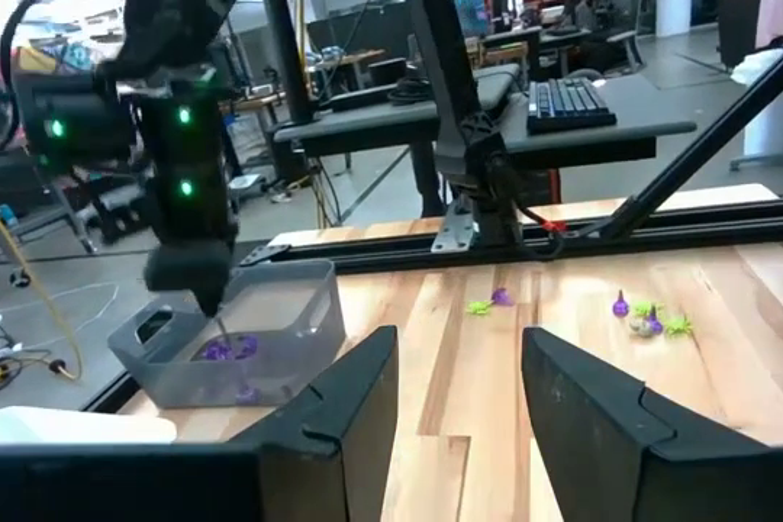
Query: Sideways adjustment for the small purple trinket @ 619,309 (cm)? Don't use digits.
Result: right by eighteen centimetres
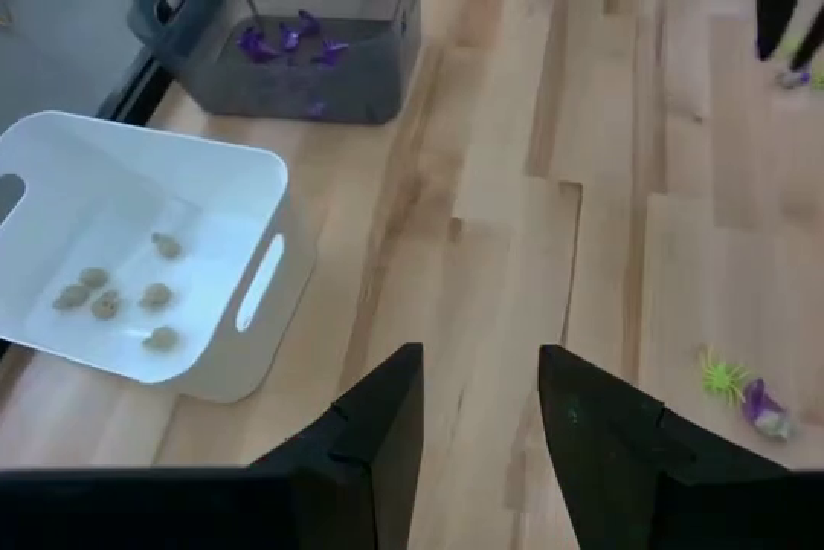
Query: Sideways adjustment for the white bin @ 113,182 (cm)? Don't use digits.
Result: left by twenty-four centimetres
